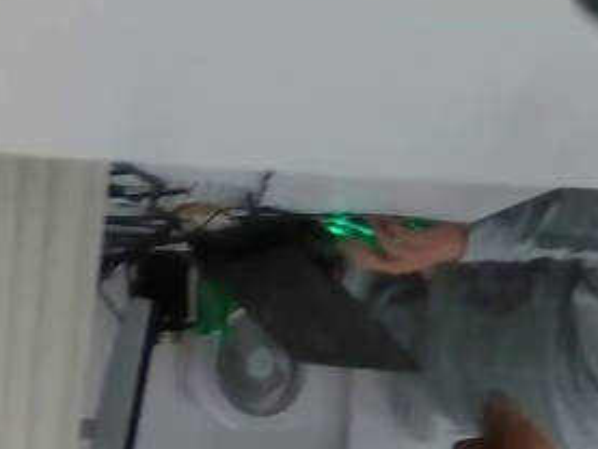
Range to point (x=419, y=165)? 2.3 feet
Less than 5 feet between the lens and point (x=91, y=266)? yes
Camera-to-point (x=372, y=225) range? 5.5 feet
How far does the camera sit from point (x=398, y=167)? 2.4 feet
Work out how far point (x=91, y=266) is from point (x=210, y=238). 3.4 feet
